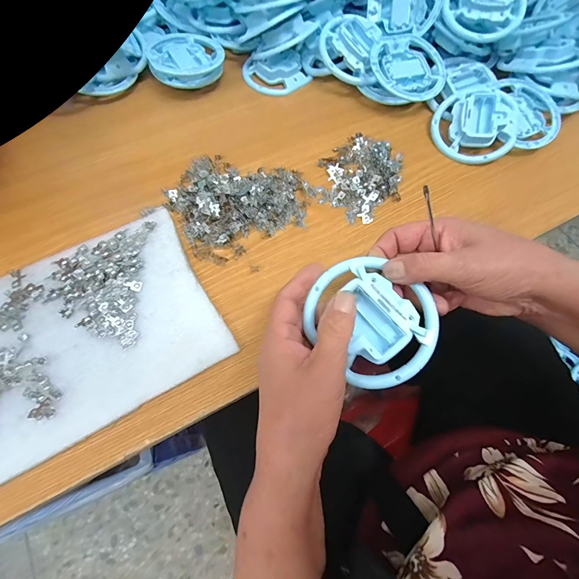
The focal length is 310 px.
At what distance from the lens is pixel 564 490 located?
0.22 metres

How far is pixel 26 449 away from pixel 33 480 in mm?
25

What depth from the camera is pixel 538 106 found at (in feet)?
1.38

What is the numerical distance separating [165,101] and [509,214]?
0.48m

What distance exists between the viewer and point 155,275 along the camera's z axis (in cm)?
31.6

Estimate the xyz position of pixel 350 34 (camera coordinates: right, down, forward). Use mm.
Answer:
(81, -340, 412)

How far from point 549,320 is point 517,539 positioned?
0.16 meters

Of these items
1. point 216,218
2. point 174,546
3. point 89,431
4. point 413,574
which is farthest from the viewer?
point 174,546

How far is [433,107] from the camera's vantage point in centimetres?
43.6

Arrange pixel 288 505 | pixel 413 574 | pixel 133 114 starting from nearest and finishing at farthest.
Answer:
pixel 288 505
pixel 413 574
pixel 133 114

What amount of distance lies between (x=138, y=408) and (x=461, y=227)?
311mm

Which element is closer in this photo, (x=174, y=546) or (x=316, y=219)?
(x=316, y=219)

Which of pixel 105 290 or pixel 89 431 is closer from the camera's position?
pixel 89 431

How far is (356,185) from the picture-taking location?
0.38 metres

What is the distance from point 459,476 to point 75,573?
3.563ft

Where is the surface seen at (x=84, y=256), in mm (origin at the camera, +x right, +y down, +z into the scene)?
(-215, -34, 323)

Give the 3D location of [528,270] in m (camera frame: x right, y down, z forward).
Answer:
(0.171, -0.013, 0.220)

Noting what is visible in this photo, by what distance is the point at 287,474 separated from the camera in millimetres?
188

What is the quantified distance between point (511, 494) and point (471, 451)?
0.06 m

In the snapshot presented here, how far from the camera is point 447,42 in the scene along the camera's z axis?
43.8 centimetres

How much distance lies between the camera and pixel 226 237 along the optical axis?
33.8 cm

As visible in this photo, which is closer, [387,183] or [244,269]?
[244,269]

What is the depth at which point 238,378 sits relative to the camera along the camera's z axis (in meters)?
0.28
